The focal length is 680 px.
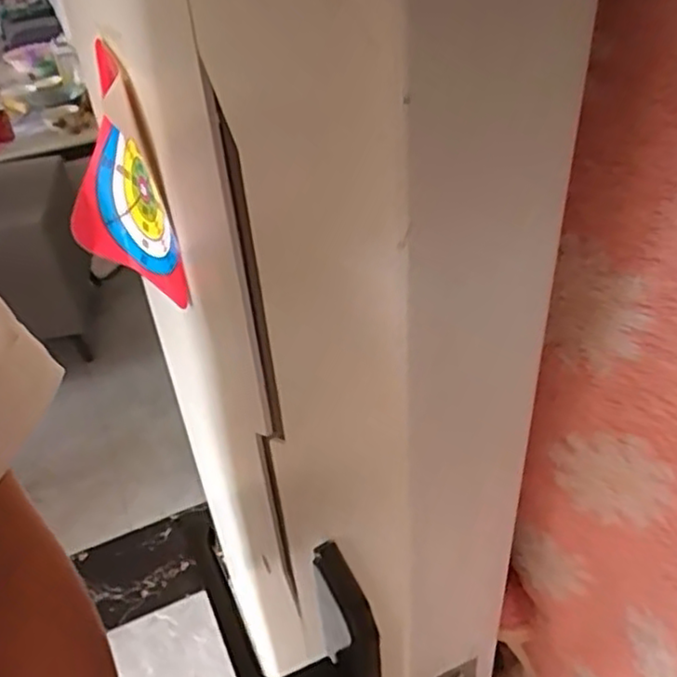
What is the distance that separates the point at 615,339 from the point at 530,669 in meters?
0.249

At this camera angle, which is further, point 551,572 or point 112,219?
point 112,219

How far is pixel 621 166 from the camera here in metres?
0.202

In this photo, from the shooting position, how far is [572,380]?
24.5 centimetres

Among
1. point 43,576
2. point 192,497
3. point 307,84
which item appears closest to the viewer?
point 307,84

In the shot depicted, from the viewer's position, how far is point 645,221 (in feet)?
0.666

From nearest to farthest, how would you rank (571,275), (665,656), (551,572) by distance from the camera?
(571,275) → (665,656) → (551,572)

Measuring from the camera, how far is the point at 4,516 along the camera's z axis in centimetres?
33.4

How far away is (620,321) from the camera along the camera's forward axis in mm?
221

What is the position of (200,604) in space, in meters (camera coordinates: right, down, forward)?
(-0.272, 0.525, 1.345)

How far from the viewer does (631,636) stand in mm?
287

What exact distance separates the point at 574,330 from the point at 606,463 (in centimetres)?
5.6

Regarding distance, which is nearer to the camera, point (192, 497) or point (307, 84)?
point (307, 84)

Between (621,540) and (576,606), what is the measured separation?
0.178ft

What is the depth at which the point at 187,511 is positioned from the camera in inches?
59.33

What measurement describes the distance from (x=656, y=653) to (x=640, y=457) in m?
0.086

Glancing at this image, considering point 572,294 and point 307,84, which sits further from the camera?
point 572,294

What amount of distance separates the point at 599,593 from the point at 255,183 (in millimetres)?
225

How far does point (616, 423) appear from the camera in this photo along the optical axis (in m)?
0.241

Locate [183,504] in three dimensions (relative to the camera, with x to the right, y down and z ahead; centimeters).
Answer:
(-34.5, 36.9, 151.9)

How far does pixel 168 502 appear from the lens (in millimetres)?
1520

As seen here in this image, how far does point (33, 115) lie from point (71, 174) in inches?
10.60

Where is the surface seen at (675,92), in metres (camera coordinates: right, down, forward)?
(0.092, -0.067, 0.187)
